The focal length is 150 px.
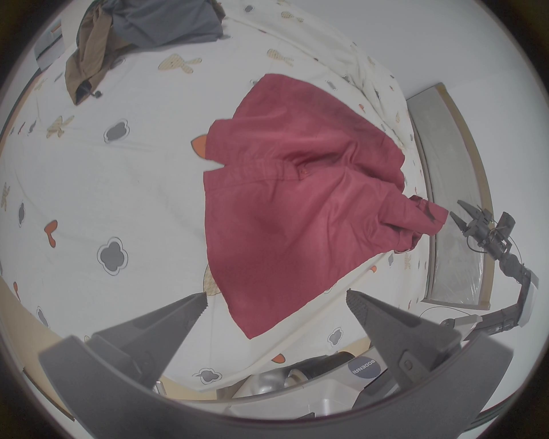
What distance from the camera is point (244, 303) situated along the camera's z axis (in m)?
0.180

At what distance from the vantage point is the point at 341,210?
0.830ft

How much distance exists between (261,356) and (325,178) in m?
0.313

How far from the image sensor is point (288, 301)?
208mm

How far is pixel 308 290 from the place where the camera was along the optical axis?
223 mm

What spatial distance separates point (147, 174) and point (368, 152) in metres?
0.396

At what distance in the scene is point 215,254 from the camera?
6.84 inches

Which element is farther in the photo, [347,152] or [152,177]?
[347,152]

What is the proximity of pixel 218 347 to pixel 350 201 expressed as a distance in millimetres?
324

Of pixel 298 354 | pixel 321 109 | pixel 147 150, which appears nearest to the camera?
pixel 147 150

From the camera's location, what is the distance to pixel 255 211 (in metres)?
0.192

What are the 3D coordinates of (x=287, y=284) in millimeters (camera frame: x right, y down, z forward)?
(19, 95, 209)

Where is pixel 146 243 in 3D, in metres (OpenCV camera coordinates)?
(-0.159, 0.029, 0.149)

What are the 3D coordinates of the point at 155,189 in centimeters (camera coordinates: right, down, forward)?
(-15.3, -4.0, 15.8)

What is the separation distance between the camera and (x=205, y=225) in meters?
0.177

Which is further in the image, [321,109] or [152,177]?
[321,109]

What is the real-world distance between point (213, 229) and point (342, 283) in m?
0.259

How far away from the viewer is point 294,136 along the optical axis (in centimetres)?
21.9

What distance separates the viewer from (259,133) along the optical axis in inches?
7.91

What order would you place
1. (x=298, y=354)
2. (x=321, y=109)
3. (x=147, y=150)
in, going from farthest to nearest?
(x=321, y=109), (x=298, y=354), (x=147, y=150)

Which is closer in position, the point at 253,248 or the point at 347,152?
the point at 253,248

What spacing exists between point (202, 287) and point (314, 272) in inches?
6.63

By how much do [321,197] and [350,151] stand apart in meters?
0.135
